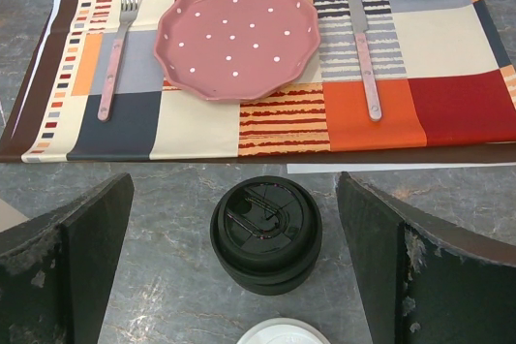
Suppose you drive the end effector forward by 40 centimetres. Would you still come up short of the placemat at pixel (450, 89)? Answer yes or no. No
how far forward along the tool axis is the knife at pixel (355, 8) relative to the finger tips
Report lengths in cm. About 33.4 centimetres
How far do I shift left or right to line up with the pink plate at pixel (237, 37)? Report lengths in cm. Right: 0.2 centimetres
